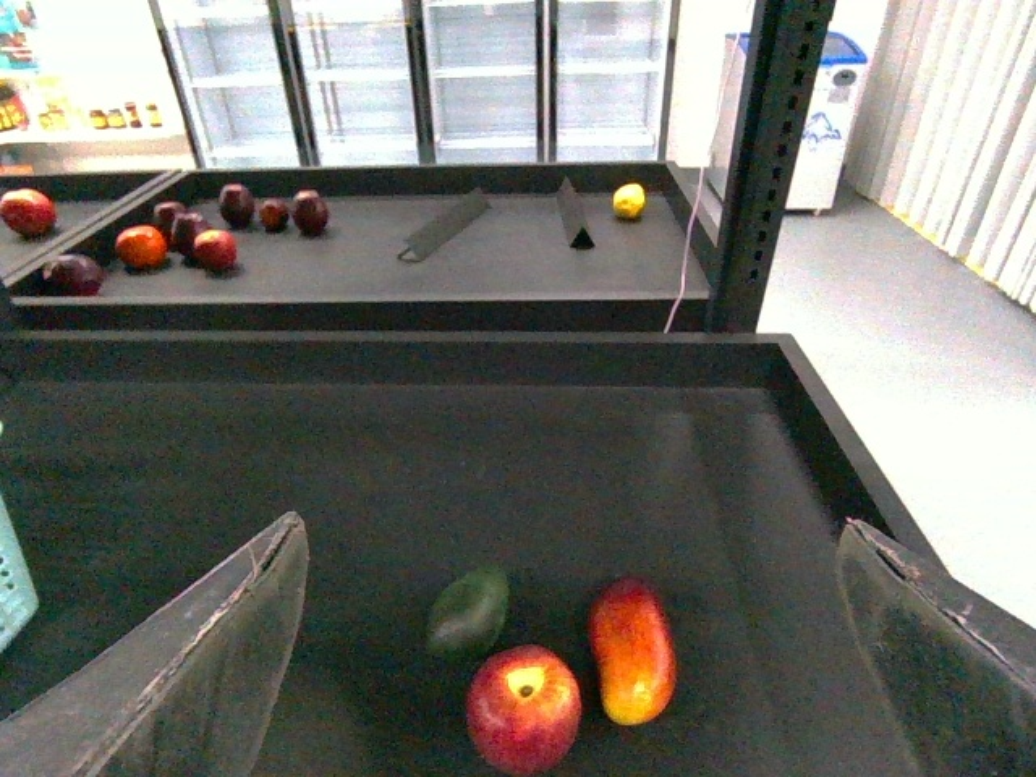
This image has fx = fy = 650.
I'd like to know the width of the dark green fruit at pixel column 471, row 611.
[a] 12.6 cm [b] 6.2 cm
[b]
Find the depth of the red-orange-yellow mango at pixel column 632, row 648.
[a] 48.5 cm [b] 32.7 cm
[a]
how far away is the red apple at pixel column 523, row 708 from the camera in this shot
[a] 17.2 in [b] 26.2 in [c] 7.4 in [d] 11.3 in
[a]
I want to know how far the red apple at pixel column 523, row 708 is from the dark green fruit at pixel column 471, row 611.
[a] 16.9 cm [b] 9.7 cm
[b]
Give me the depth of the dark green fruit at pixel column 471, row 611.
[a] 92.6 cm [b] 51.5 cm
[b]
